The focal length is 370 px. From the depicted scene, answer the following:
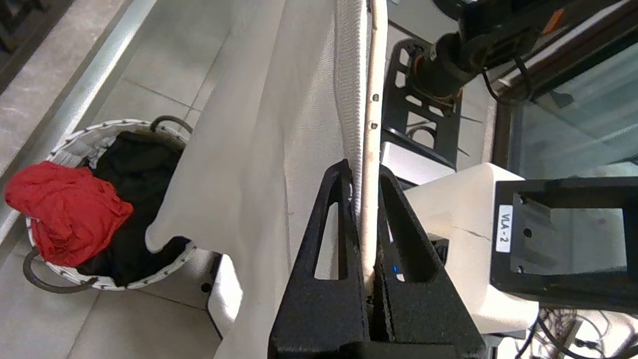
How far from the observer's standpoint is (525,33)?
1.611 feet

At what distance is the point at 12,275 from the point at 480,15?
121.3cm

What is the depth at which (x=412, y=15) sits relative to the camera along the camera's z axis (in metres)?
1.548

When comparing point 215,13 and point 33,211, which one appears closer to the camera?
point 33,211

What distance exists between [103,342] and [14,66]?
71.4cm

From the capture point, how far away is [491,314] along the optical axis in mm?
284

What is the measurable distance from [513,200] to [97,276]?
84.3 centimetres

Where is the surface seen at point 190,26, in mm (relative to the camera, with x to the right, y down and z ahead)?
(-505, -603, 1454)

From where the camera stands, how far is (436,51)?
23.03 inches

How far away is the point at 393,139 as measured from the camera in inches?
23.14

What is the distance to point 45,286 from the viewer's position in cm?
93.5

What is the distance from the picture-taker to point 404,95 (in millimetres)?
625

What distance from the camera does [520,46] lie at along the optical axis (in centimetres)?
51.4

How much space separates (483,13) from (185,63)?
1.172m

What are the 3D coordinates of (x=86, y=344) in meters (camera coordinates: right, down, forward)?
(-0.610, 0.434, 0.951)

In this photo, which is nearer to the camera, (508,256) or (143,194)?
(508,256)

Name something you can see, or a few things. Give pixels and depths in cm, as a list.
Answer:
- round laundry basket (68,144): 82.1 cm

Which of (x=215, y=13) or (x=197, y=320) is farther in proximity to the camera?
(x=215, y=13)
